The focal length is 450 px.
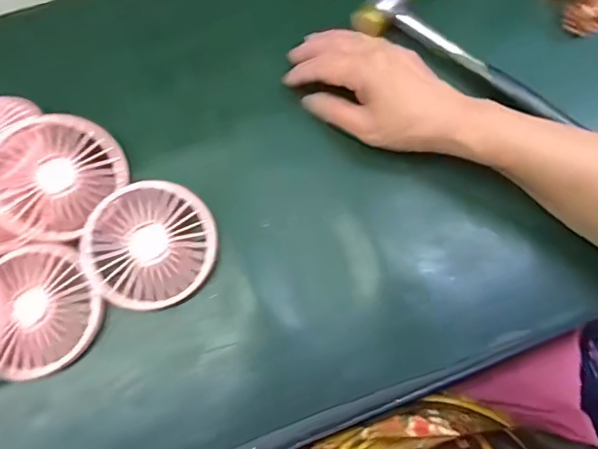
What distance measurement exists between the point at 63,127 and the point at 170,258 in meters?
0.124

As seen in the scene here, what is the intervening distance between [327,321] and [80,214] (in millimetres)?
193

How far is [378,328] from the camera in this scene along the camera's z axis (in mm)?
329

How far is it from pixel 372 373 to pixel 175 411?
5.42 inches

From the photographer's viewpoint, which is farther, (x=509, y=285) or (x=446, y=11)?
(x=446, y=11)

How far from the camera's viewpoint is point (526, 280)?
0.331 meters

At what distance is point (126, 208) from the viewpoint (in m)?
0.317

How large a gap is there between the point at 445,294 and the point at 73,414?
10.75 inches

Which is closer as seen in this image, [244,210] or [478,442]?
[478,442]

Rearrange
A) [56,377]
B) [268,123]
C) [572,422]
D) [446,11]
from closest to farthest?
[56,377] → [268,123] → [572,422] → [446,11]

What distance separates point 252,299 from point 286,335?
36 mm

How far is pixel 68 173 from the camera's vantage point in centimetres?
32.2

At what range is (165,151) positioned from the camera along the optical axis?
14.45 inches

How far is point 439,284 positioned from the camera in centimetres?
33.1

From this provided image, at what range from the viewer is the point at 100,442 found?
297 mm

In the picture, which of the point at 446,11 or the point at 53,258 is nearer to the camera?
the point at 53,258

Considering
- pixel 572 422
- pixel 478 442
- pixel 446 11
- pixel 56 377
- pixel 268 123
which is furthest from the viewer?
pixel 446 11

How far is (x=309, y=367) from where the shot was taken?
12.45 inches

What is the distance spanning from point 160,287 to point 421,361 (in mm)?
193

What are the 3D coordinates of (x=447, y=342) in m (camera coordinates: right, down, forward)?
(0.107, 0.085, 0.323)

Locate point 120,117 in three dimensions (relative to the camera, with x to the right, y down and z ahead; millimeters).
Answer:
(-147, -88, 369)

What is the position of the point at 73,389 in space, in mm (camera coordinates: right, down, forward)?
(-154, 113, 306)

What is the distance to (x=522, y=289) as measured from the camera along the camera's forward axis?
32.9 centimetres
